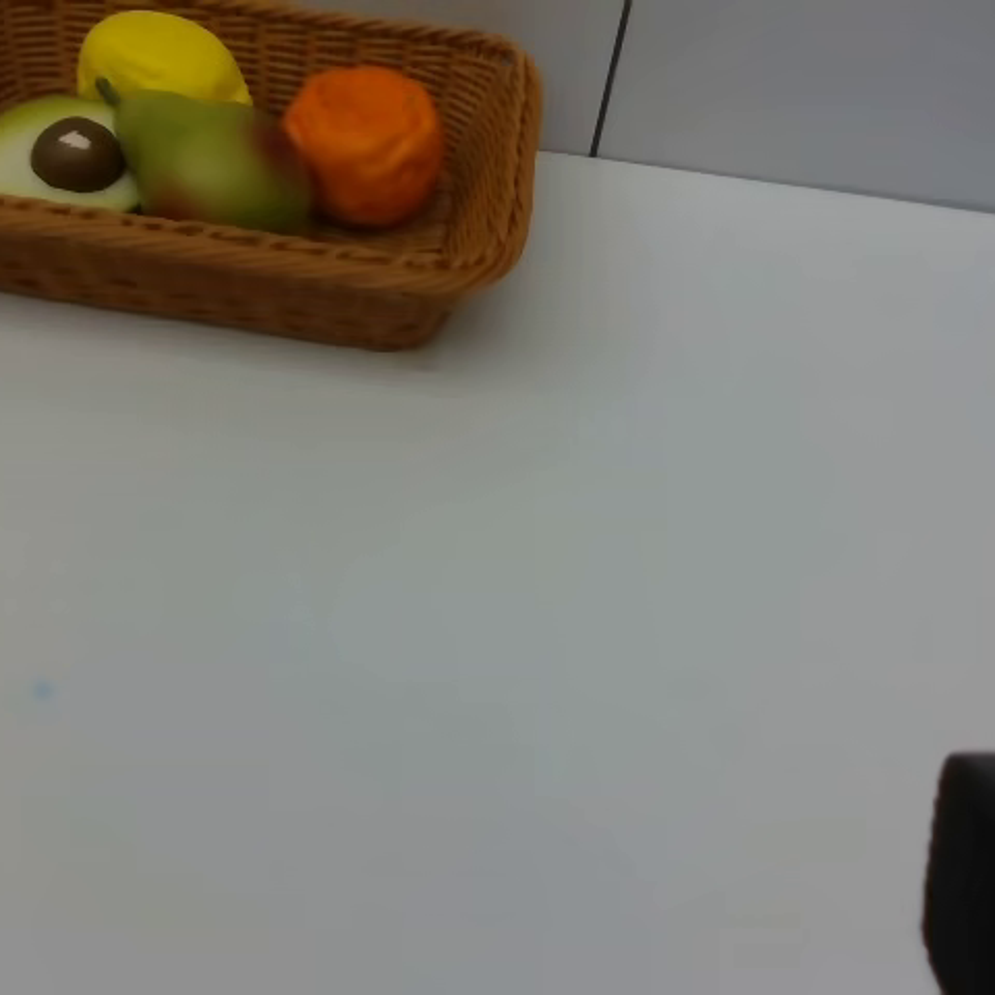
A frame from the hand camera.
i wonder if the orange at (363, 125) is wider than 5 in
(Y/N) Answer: N
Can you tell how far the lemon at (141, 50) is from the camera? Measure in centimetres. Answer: ~56 cm
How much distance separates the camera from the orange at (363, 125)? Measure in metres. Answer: ~0.55 m
